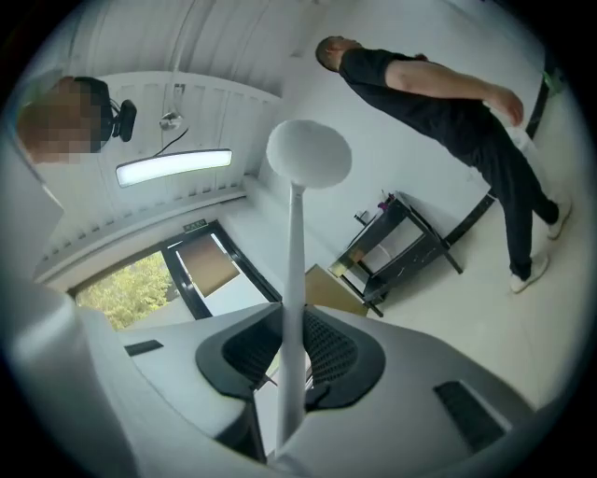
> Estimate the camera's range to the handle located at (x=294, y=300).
Along the camera's viewing axis, the handle located at (x=294, y=300) is 10.8cm out.
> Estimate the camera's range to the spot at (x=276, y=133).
Along the camera's viewing axis, the spot at (x=276, y=133) is 13.8cm out.
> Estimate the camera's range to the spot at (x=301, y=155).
Along the camera's viewing axis, the spot at (x=301, y=155) is 13.4cm out.
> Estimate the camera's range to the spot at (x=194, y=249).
Along the camera's viewing axis, the spot at (x=194, y=249) is 183.1cm out.
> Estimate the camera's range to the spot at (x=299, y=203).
Along the camera's viewing axis, the spot at (x=299, y=203) is 15.1cm out.
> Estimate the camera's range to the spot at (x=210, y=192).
Along the camera's viewing axis, the spot at (x=210, y=192) is 205.4cm out.
